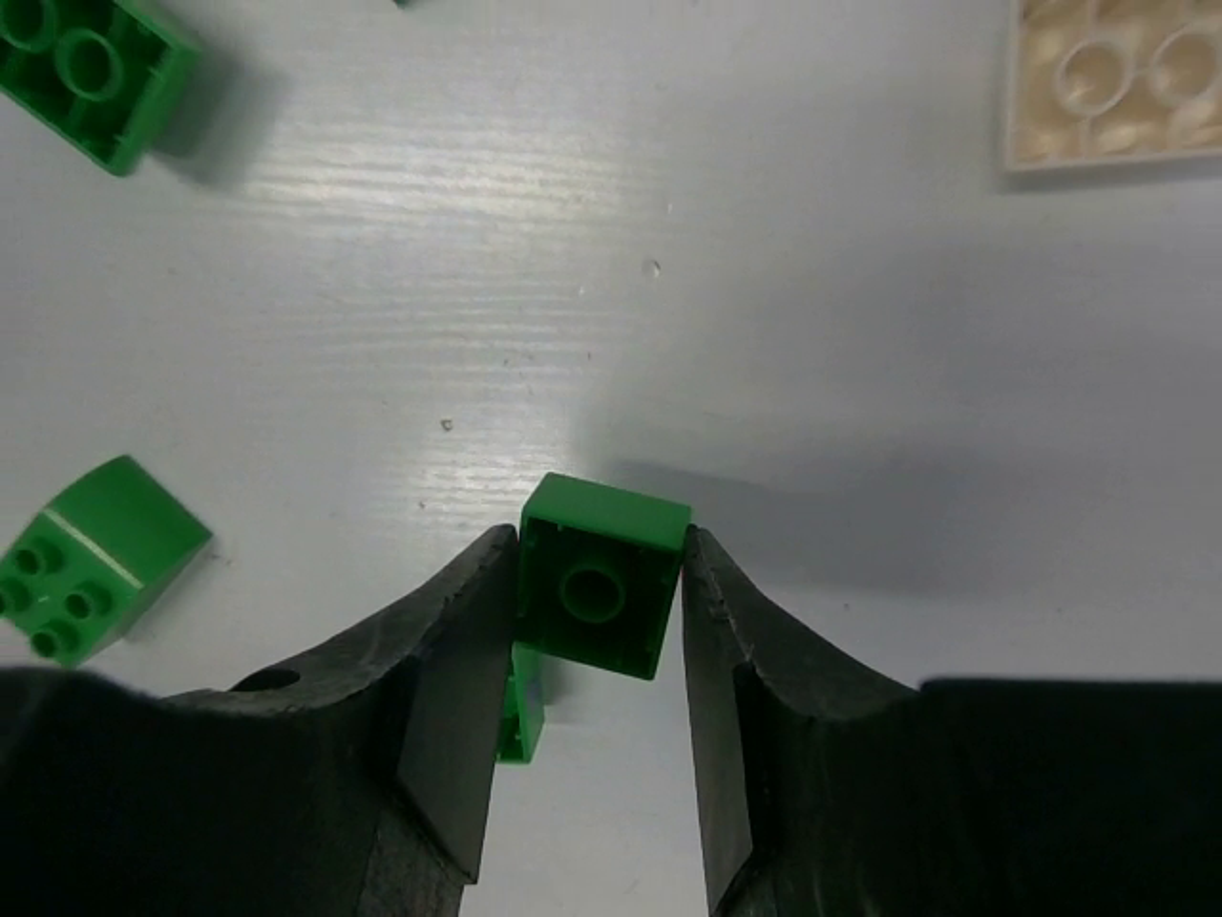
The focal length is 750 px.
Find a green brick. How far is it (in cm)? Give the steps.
Location: (600, 545)
Edges: (573, 660), (614, 487)
Size in pixels = sqrt((614 - 573)**2 + (660 - 487)**2) = 178 px
Actual size ~ 3.5 cm
Distance from the camera = focal length * actual size / size in pixels = 750 * 3.5 / 178 = 14.7 cm
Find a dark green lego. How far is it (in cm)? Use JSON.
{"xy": [100, 67], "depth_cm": 15.4}
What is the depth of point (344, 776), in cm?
6.0
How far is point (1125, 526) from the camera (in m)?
0.175
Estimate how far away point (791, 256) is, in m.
0.167
